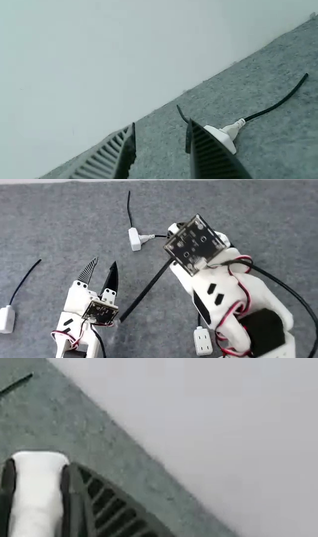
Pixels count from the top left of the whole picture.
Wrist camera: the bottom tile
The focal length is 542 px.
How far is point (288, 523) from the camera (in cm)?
51.2
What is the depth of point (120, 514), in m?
0.106
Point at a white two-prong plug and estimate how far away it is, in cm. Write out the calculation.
Position in the image: (36, 505)
Edges: (10, 516), (62, 520)
Size in pixels = sqrt((62 - 10)^2 + (520 - 516)^2) = 52 px
Physical size ≈ 1.1 cm
Depth = focal length * physical size / size in pixels = 542 * 1.1 / 52 = 11.5 cm
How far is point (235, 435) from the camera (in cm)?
50.1
